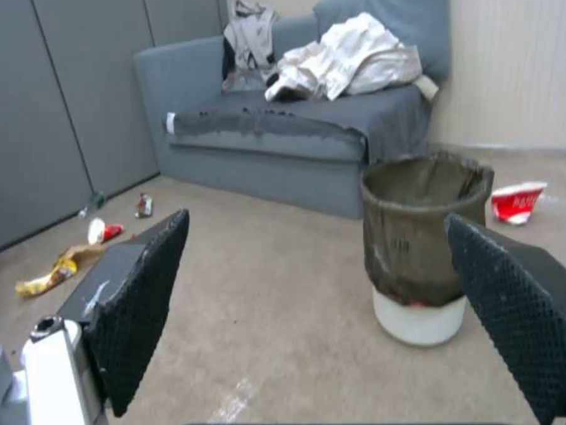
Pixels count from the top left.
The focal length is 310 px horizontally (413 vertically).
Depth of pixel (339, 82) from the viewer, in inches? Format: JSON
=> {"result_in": 51.0}
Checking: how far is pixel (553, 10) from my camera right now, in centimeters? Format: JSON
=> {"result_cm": 124.5}
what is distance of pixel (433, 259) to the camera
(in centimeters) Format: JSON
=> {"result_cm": 57.3}
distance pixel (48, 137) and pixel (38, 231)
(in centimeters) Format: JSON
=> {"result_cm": 35.7}
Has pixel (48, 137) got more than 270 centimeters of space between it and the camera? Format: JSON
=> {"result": false}
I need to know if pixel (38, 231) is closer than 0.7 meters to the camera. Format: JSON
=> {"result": false}
